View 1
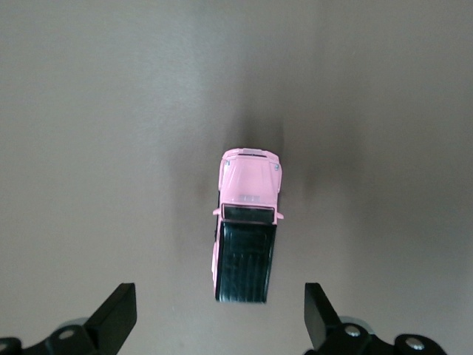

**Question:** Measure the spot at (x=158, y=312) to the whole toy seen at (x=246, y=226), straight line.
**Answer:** It's about 5.9 inches.

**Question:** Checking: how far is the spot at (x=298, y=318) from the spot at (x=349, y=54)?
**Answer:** About 10.0 inches.

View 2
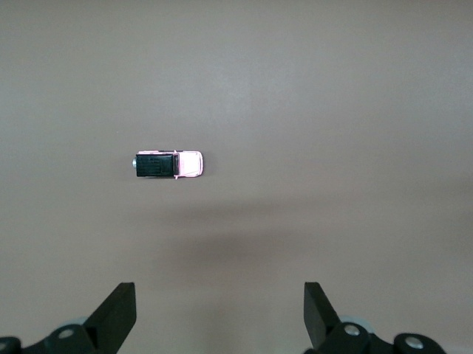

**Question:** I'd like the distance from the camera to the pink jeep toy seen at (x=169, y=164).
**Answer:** The depth is 21.9 inches.

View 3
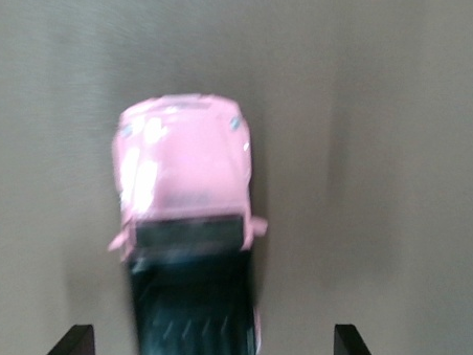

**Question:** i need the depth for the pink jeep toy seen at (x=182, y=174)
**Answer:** Roughly 6.0 inches.

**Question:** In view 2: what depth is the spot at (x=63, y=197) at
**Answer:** Its depth is about 23.5 inches.

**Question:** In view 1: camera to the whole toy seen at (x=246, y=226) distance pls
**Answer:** About 8.5 inches.

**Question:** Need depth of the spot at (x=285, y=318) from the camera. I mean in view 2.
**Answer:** It's roughly 25.1 inches from the lens.

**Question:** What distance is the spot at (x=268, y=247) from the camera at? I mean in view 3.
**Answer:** It's 7.6 inches away.

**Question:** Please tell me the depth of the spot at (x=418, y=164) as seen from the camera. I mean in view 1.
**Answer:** The camera is 9.9 inches from the spot at (x=418, y=164).

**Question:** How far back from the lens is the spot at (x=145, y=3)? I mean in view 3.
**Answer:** Approximately 6.6 inches.

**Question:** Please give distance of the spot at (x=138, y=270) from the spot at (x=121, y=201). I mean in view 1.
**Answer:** They're about 2.8 inches apart.

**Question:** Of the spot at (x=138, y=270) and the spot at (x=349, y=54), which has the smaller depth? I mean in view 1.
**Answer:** It's the spot at (x=349, y=54).

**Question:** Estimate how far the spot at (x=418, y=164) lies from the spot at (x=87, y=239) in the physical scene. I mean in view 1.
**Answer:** Estimated: 12.1 inches.

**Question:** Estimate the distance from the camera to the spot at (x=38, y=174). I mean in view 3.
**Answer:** 6.9 inches.

